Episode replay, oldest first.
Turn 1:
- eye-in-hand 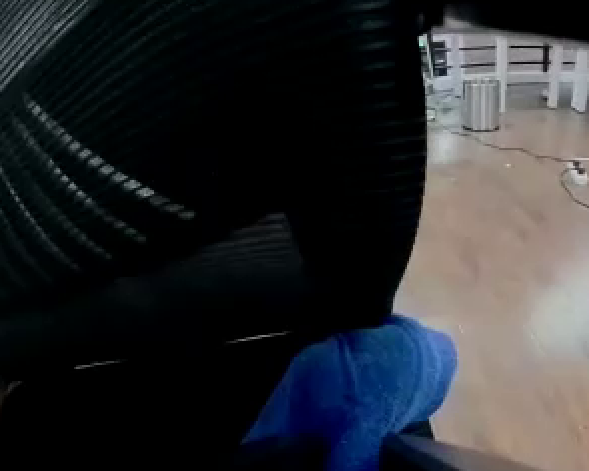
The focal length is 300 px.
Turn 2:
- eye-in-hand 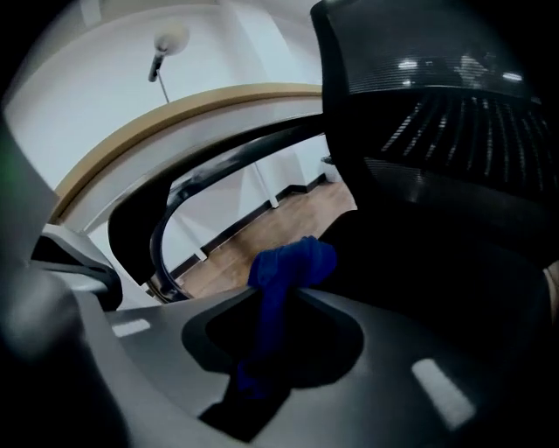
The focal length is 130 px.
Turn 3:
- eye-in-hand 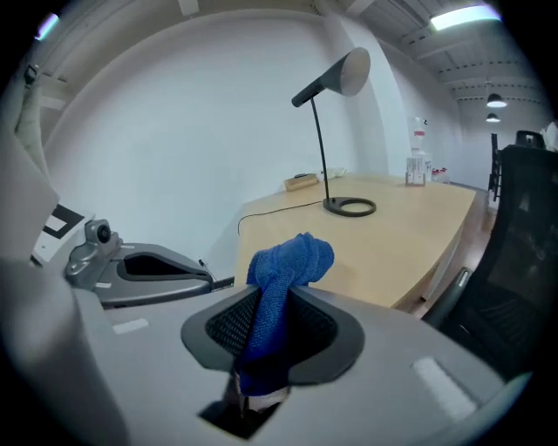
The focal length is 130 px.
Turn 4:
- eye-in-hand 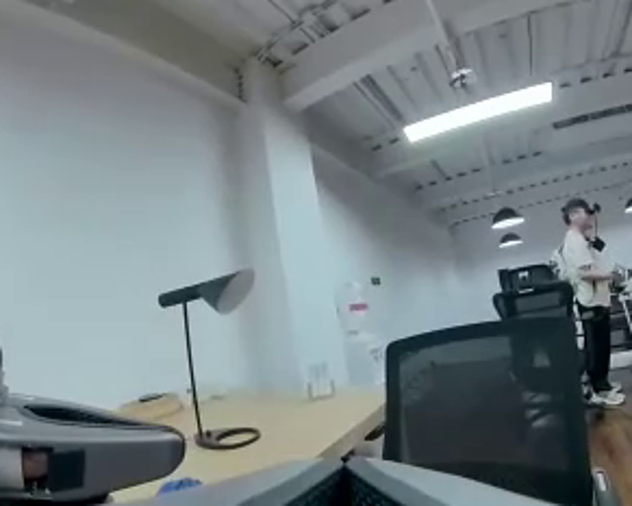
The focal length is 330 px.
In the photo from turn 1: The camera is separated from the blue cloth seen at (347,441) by 3 inches.
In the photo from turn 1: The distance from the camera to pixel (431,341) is 5 inches.
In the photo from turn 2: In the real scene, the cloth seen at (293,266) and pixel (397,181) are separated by 8 inches, point to point.
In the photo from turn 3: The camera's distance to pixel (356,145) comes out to 43 inches.
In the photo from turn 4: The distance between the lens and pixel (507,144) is 153 inches.
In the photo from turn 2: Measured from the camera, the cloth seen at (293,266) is 4 inches away.
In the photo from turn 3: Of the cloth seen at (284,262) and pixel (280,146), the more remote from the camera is pixel (280,146).
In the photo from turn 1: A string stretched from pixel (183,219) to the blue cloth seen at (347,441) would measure 4 inches.
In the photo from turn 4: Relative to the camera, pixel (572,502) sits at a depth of 17 inches.
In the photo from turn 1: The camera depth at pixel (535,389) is 18 inches.
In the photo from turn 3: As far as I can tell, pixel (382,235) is 10 inches from the camera.
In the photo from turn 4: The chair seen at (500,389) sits 25 inches from the camera.
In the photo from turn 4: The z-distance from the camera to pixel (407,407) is 30 inches.
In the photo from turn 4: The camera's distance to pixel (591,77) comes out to 103 inches.
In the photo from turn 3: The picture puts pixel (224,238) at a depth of 43 inches.
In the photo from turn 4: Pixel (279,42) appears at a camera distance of 86 inches.
